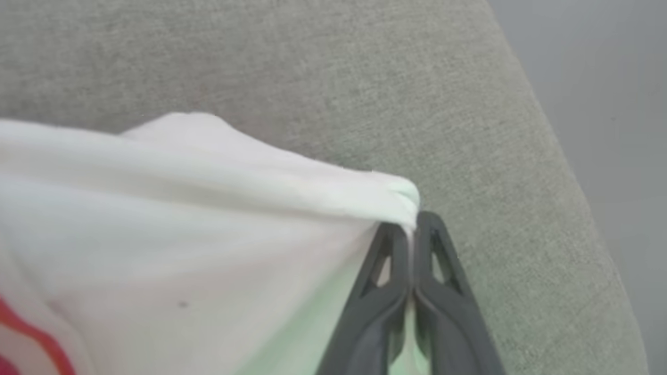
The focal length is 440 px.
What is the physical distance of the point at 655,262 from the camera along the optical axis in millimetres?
615

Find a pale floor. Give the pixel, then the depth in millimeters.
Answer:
(588, 9), 718 millimeters

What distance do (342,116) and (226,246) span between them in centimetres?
7.4

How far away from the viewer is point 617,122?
26.34 inches

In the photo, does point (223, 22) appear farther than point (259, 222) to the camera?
Yes

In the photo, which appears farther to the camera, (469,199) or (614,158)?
(614,158)

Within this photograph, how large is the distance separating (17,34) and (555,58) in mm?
724

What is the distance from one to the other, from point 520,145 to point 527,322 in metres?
0.078

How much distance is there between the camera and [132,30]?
170mm

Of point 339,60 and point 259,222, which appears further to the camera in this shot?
point 339,60

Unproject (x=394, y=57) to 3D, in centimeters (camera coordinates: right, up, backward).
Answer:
(2.7, 5.8, -19.2)

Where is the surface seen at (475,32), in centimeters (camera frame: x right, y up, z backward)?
(7.0, 7.7, -20.8)

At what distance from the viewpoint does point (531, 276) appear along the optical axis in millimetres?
179

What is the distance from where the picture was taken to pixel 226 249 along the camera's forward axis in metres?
0.128

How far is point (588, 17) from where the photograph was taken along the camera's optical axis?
0.714 meters

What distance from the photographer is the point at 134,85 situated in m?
0.164

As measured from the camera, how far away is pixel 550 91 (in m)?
0.661

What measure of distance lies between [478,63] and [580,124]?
0.559m
